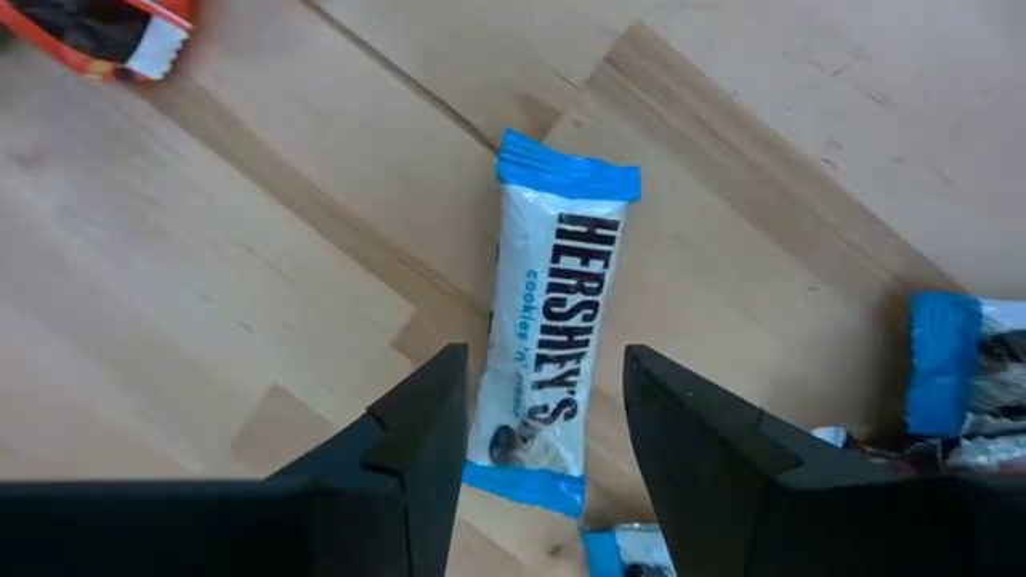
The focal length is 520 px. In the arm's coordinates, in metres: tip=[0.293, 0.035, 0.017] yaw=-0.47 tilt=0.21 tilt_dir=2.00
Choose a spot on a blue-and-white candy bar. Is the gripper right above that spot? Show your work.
Blue-and-white candy bar: pixel (558, 303)
Spot straight below the gripper: (566, 353)
Error right in the image: about -0.001 m
Error up in the image: about 0.012 m
Image right, in the arm's axes = (cos(yaw), sin(yaw)) = (cos(-0.47), sin(-0.47)) = (0.892, -0.453)
Image up, in the arm's axes = (-sin(yaw), cos(yaw)) = (0.453, 0.892)
Move = error right * image right + error up * image up = -0.001 * (0.892, -0.453) + 0.012 * (0.453, 0.892) = (0.005, 0.011) m
Goal = tip + move = (0.293, 0.035) + (0.005, 0.011) = (0.298, 0.046) m
Distance to move = sqrt(0.005^2 + 0.011^2) = 0.012 m
Lined up (within 0.02 m)? 0.012 < 0.02, so yes
